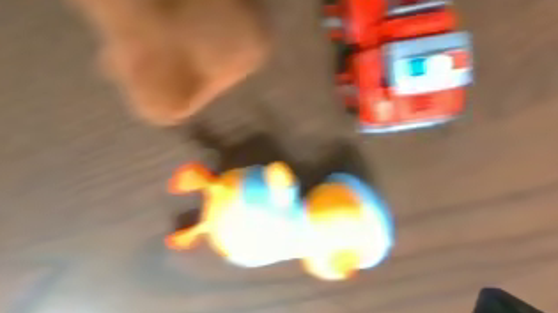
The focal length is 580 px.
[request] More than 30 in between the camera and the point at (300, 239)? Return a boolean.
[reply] false
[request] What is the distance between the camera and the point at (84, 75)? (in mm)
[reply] Maybe 340 mm.
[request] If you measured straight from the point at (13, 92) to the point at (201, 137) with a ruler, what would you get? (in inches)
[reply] Roughly 4.7 in in a straight line.
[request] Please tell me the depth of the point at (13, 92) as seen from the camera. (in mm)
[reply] Approximately 333 mm.
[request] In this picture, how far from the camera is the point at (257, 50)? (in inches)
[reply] Depth: 11.8 in.
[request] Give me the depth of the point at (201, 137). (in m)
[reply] Looks like 0.353 m.
